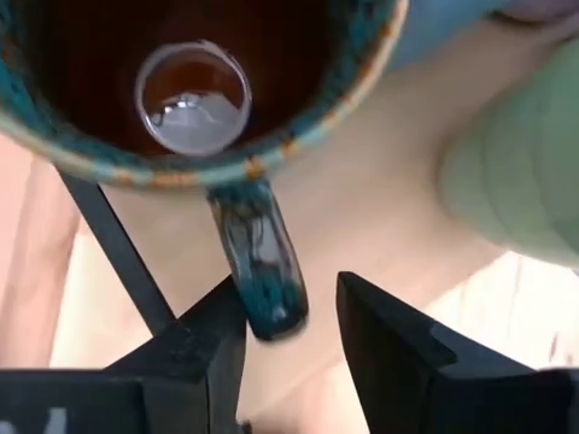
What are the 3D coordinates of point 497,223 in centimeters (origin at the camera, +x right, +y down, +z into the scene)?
(8.4, 0.3, 16.4)

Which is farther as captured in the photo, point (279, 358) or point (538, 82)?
point (279, 358)

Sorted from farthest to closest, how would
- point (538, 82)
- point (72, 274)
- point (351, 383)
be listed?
point (351, 383) > point (72, 274) > point (538, 82)

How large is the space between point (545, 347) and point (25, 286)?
1.542 feet

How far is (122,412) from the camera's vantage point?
34mm

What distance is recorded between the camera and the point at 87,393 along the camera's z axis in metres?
0.033

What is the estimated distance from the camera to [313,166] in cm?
19.8

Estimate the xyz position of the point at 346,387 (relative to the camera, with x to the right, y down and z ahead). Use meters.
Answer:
(0.050, 0.150, 0.346)

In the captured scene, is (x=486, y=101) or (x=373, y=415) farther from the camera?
(x=486, y=101)

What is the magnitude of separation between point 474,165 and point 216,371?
14.7cm

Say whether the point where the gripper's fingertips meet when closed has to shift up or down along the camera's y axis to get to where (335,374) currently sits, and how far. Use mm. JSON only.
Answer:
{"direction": "down", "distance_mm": 118}

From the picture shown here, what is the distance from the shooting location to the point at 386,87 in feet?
0.681

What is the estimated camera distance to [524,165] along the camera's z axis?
0.450 feet

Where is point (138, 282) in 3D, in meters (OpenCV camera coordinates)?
(-0.061, 0.026, 0.153)

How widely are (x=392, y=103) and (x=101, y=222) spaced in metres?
0.153

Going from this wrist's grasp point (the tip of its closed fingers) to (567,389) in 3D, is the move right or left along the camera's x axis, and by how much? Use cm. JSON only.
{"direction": "right", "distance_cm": 2.5}

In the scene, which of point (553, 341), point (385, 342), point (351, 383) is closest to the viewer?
point (385, 342)

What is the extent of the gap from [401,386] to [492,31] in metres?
0.219

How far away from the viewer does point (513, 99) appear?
0.149 m

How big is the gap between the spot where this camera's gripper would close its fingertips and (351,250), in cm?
9.6

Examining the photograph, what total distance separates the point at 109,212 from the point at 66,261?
0.193 metres

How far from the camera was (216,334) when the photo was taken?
6.8 centimetres

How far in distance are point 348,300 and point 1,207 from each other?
317 mm

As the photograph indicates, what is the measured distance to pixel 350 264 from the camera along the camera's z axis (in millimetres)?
201

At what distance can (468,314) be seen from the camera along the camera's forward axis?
0.372 meters

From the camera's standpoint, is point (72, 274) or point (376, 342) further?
point (72, 274)

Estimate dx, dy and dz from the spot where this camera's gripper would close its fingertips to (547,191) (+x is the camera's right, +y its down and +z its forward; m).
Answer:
(0.080, -0.027, 0.020)
